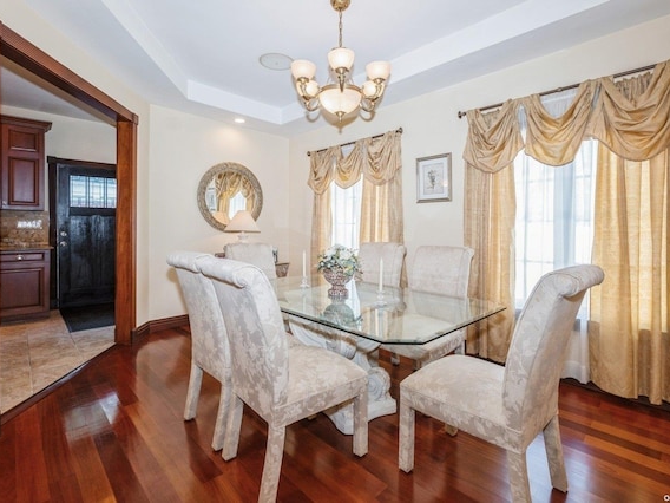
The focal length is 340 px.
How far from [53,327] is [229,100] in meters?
3.33

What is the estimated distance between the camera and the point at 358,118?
13.2ft

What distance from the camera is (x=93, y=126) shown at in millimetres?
4891

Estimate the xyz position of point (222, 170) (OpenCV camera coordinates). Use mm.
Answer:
(-1448, -1039, 4415)

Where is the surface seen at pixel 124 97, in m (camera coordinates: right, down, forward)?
(-2.03, -1.48, 3.31)

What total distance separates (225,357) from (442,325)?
44.8 inches

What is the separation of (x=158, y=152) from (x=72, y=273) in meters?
2.51

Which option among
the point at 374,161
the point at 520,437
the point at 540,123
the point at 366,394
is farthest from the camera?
the point at 374,161

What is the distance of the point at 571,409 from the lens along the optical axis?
7.39 ft

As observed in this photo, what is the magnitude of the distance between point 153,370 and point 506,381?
8.90ft

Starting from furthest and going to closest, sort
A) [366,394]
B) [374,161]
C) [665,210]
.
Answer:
[374,161], [665,210], [366,394]

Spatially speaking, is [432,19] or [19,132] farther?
[19,132]

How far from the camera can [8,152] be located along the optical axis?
13.4ft

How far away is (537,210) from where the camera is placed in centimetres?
276

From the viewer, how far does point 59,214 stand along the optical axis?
476 centimetres

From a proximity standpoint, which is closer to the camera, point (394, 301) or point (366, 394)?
point (366, 394)

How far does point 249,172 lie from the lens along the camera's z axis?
15.4ft

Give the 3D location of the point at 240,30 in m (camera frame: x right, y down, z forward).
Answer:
(-0.75, -1.75, 2.71)

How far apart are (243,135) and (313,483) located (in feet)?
13.7

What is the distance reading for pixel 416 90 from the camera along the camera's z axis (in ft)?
10.9

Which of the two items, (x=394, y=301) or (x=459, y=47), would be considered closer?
(x=394, y=301)

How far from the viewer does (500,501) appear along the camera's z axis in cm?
148

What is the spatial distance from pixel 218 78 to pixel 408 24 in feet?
6.61
